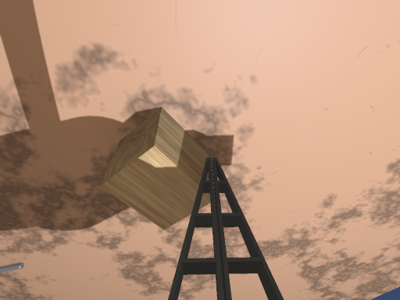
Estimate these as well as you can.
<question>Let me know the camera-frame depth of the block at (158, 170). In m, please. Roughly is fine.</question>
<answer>Roughly 0.15 m.</answer>
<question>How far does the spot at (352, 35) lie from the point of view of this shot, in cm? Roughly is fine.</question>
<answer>It's roughly 16 cm from the lens.</answer>
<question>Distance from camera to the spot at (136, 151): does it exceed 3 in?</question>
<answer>yes</answer>
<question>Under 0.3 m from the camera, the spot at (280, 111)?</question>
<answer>yes</answer>
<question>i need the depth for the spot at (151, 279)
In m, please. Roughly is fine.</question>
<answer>The camera is 0.32 m from the spot at (151, 279).</answer>
